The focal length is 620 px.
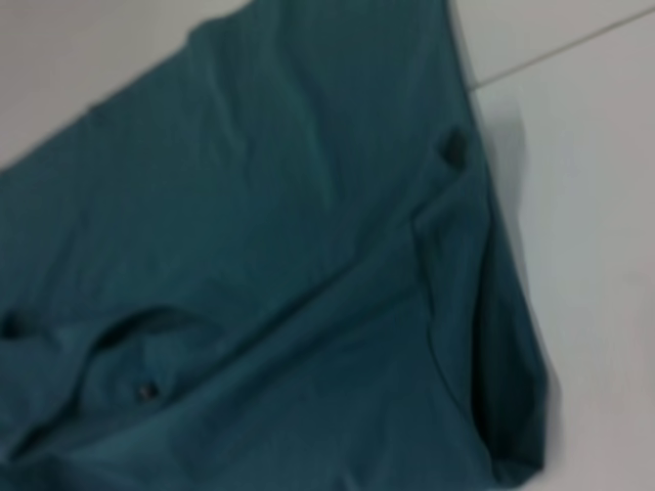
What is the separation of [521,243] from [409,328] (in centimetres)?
6.9

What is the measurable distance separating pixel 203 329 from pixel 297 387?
86 mm

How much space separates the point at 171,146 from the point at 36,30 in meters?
0.359

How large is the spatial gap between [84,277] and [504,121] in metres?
0.334

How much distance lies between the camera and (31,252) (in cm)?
54.1

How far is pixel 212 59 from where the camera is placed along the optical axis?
1.636 feet

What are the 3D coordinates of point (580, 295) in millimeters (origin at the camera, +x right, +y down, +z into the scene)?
(109, 21, 274)

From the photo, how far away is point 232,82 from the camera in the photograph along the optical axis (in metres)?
0.473

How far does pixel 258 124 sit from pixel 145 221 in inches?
4.49

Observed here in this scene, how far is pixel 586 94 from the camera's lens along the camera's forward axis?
31.0cm

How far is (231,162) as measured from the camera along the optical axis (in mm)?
438

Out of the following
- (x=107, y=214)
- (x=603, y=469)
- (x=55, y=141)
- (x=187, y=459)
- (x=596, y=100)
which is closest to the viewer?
(x=603, y=469)

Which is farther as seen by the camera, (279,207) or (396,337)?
(279,207)

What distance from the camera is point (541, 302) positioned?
0.282 meters

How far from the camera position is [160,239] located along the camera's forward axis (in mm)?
449

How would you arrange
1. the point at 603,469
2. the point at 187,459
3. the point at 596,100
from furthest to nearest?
the point at 187,459 → the point at 596,100 → the point at 603,469

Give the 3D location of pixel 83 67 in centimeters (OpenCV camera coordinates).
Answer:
(-24.7, -17.8, 61.8)

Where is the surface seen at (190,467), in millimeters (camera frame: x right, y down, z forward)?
(-81, 125, 354)

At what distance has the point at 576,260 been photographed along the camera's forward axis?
28.1cm

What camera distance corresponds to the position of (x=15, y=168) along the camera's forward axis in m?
0.615

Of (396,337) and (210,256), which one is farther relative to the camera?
(210,256)

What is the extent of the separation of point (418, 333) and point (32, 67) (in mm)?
580
